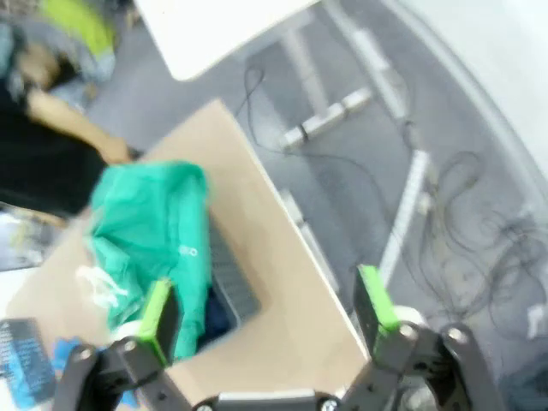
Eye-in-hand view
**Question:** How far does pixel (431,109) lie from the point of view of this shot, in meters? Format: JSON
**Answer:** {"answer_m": 1.30}

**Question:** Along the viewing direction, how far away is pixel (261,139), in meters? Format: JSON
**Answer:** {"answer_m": 1.55}

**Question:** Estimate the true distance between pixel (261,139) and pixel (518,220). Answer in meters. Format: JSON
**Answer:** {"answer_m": 1.32}

